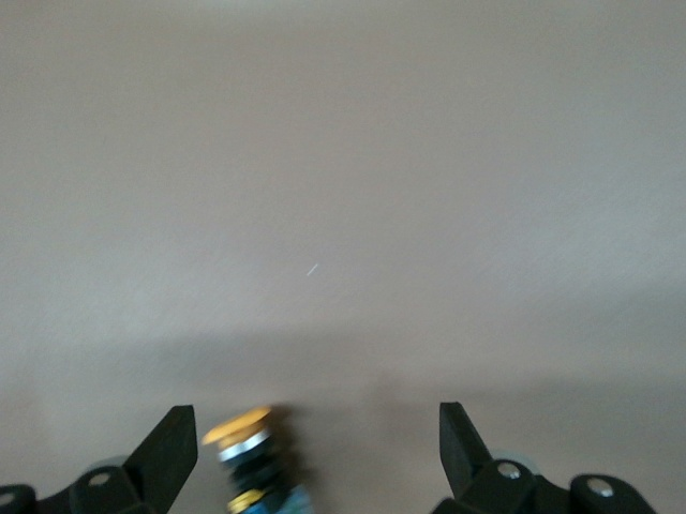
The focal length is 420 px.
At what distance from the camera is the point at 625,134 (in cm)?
24.3

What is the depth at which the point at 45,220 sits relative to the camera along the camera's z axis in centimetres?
30.2

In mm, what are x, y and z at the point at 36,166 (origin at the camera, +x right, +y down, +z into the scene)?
(-232, -69, 308)

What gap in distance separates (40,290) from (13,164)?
0.333 feet

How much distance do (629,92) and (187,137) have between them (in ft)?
0.93

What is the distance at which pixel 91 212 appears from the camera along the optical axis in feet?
0.97

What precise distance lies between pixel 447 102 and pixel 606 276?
0.465 feet

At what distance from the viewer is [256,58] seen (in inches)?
11.32

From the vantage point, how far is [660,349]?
22.8cm

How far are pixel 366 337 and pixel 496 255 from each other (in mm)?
93

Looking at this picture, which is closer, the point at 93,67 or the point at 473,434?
the point at 473,434

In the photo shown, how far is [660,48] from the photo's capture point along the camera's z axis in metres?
0.24

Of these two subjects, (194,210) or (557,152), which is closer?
(557,152)

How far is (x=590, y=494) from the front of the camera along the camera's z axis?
93mm

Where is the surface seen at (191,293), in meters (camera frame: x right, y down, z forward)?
(-0.103, 0.024, 0.277)

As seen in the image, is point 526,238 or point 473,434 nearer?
point 473,434

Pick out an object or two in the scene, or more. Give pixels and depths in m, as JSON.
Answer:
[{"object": "button", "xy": [251, 454], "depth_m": 0.236}]

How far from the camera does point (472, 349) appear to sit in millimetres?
245
